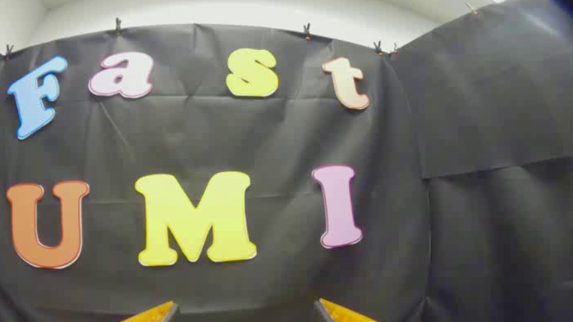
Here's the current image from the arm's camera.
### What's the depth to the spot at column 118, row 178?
~68.1 centimetres

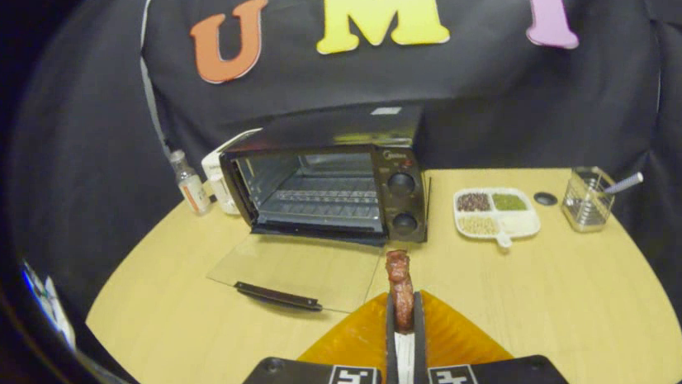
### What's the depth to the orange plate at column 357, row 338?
~8.9 centimetres

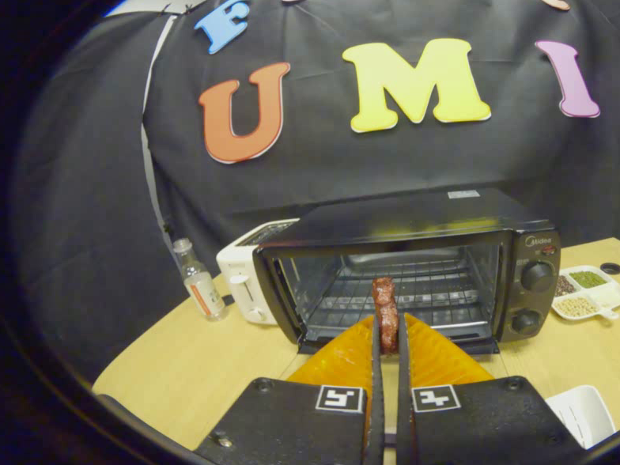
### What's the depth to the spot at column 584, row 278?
~23.6 centimetres

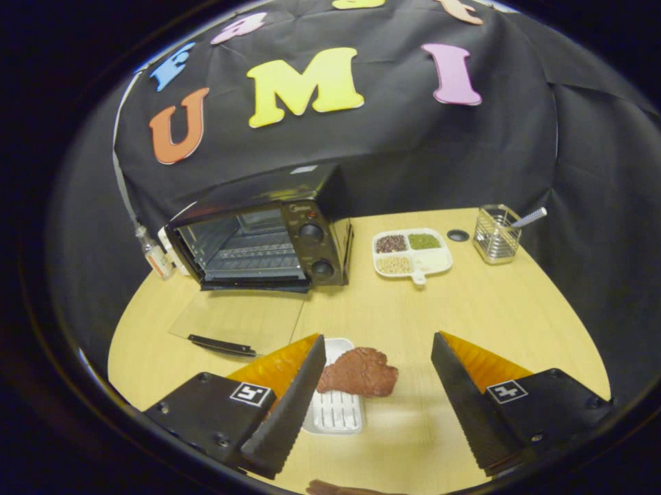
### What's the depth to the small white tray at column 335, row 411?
~18.7 centimetres

